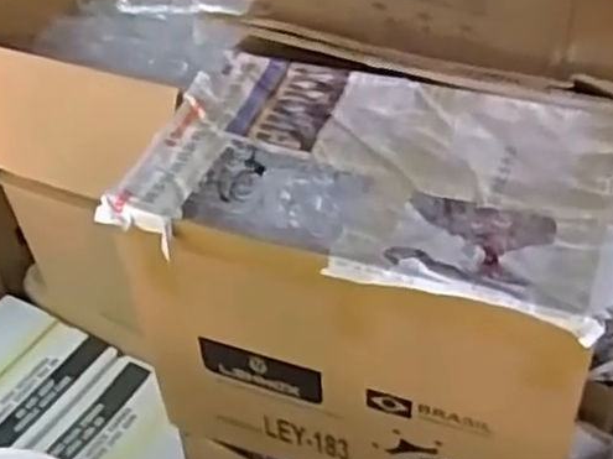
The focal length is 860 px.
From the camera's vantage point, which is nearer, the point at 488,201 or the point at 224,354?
the point at 488,201

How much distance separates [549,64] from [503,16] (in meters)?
0.142

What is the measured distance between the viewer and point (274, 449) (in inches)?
45.51

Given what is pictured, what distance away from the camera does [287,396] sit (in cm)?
105.8

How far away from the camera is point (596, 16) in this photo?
4.096 ft

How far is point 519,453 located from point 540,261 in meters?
0.248

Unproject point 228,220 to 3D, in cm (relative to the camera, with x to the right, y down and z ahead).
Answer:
(-8.6, -0.9, 95.1)

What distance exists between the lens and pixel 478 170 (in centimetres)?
95.6

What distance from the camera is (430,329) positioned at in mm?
935

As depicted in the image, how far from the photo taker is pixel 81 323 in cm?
180.2

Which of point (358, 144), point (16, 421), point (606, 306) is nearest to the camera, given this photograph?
point (606, 306)

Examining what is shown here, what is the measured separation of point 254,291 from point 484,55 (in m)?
0.447

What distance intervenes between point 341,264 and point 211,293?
0.192m

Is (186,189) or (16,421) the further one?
(16,421)

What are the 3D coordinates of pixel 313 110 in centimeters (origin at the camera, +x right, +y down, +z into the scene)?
(0.8, -14.2, 105.9)

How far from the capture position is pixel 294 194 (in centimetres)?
98.6

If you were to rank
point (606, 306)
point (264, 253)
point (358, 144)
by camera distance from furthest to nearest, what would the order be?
point (358, 144) > point (264, 253) > point (606, 306)

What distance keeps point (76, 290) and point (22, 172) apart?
14.25 inches

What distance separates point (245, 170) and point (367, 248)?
0.210m

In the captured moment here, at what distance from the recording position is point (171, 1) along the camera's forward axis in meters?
1.474

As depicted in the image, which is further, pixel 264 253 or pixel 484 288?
pixel 264 253

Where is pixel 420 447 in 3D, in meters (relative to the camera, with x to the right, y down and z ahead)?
(0.136, 0.260, 1.024)

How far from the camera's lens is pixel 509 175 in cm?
94.1
